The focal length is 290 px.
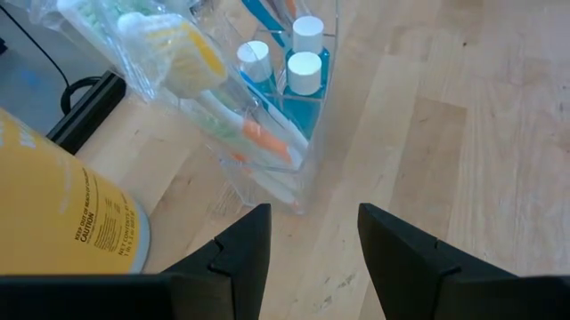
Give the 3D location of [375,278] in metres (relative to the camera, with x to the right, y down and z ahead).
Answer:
(0.028, 0.037, 0.091)

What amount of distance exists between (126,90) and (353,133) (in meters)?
0.254

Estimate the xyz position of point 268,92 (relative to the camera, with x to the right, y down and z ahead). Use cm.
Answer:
(-1.4, -5.1, 20.9)

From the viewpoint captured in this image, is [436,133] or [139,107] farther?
[139,107]

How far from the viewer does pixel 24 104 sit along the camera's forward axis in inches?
59.18

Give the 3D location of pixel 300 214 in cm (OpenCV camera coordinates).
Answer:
(1.1, 4.3, 23.8)

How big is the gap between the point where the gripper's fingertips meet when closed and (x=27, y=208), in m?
0.133

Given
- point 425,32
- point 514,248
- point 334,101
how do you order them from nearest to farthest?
point 514,248 < point 334,101 < point 425,32

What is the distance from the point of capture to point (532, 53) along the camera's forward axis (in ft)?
0.991

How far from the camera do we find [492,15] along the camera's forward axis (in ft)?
1.099

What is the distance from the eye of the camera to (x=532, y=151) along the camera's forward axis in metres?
0.249

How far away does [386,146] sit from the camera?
0.263 metres

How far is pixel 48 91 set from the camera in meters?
1.536

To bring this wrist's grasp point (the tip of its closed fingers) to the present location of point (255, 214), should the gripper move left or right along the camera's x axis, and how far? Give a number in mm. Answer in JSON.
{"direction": "left", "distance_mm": 21}

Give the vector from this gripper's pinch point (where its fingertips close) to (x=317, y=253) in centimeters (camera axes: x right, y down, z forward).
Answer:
(1.3, 5.1, 11.3)

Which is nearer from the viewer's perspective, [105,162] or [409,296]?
[409,296]

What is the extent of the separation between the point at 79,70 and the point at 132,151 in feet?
5.703

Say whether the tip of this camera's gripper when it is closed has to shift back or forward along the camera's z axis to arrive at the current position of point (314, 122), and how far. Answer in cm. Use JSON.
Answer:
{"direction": "forward", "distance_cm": 9.3}

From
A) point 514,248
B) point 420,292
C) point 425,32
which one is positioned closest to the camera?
point 420,292

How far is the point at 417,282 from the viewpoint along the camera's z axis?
0.219 feet

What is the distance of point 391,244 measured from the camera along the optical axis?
7.9 cm

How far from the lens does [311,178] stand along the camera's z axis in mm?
244

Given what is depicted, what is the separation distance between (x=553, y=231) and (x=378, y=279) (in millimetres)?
217

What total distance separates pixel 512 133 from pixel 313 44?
0.662 feet

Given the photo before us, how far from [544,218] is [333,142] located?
175mm

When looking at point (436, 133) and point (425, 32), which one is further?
point (425, 32)
